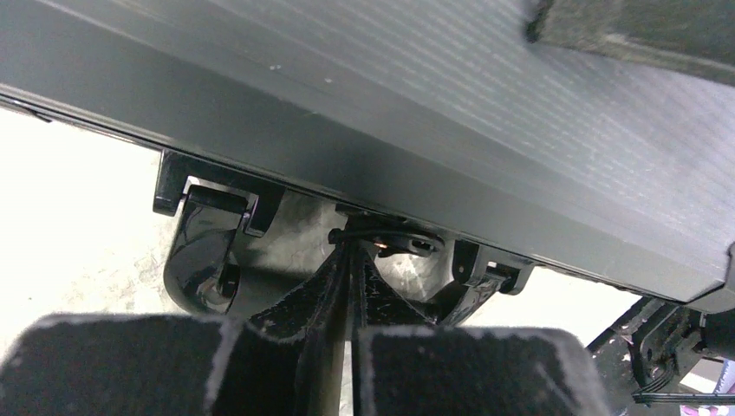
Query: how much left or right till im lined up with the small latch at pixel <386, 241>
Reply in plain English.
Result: The side-to-side move that centers the gripper on the small latch at pixel <386, 241> is 1.3 centimeters right.
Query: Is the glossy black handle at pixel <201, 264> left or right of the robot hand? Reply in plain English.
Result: To bring the tool in line with the glossy black handle at pixel <201, 264>, nudge it left.
